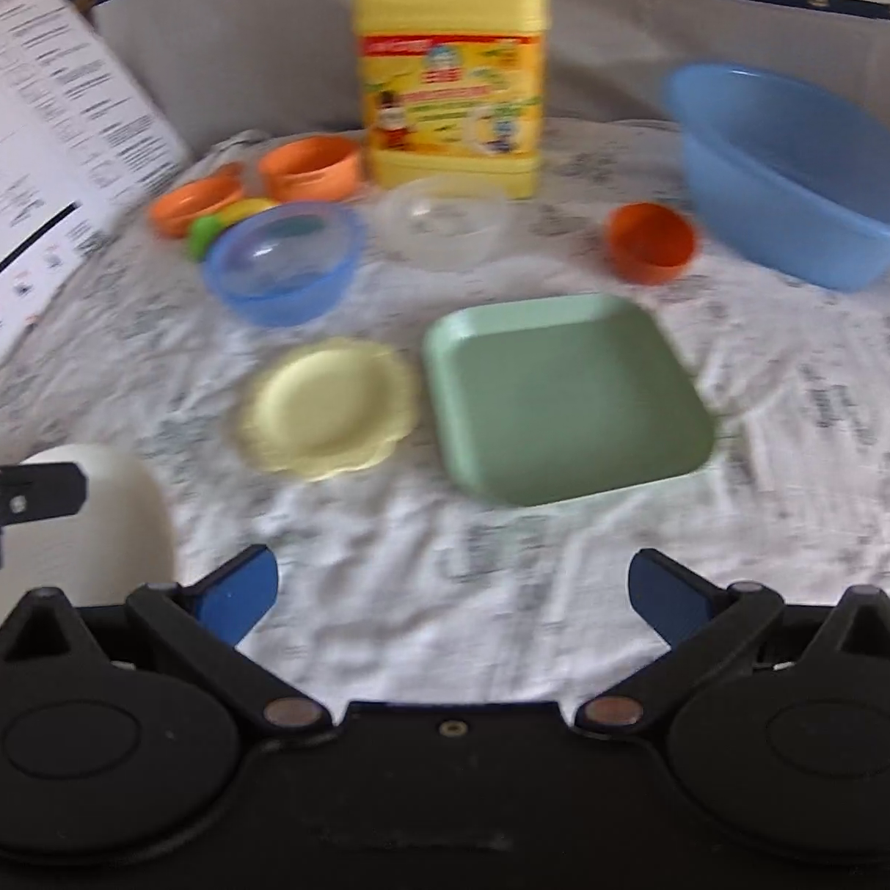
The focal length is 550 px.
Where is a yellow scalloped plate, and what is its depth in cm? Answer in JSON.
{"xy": [329, 410], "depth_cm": 29.3}
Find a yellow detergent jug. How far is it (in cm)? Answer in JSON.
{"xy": [453, 76], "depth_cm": 35.9}
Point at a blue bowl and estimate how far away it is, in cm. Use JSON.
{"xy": [285, 271], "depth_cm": 38.0}
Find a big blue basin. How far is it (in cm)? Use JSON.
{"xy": [805, 172], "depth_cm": 43.7}
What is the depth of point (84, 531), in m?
0.242
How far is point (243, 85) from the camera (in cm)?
54.8
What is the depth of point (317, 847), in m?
0.037
